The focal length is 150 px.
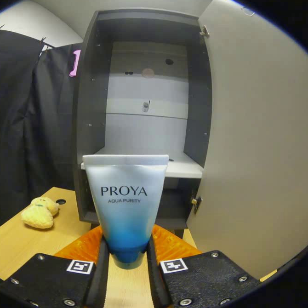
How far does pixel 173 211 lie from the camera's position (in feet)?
1.635

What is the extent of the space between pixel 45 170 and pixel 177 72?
1.037 metres

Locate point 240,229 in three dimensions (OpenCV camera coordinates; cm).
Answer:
(15.5, 14.2, 19.4)

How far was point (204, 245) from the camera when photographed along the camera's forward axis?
28.2 centimetres

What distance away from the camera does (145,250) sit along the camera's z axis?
0.338ft

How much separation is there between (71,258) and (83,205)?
379mm

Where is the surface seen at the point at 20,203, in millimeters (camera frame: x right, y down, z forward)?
(-879, 382, 655)

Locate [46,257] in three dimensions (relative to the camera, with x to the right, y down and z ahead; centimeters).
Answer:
(-6.1, 7.2, 5.1)

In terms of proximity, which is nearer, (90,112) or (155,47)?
(90,112)

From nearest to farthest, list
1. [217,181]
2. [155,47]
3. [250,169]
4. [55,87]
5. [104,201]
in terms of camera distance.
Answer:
[104,201]
[250,169]
[217,181]
[155,47]
[55,87]

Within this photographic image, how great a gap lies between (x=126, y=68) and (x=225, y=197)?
0.650m

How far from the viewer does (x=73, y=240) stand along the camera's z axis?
39.0 centimetres

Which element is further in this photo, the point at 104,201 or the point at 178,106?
the point at 178,106

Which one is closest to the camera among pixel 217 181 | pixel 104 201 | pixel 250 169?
pixel 104 201

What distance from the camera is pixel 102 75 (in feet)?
1.504

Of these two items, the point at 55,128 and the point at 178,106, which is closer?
the point at 178,106

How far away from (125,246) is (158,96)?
61.6cm

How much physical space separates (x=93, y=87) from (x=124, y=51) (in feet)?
1.143

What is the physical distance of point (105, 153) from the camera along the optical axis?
1.717 ft

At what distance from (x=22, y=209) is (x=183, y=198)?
1.030 meters

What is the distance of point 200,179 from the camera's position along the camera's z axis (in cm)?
39.5

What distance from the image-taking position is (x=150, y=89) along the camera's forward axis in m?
0.583

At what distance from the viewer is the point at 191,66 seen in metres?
0.521
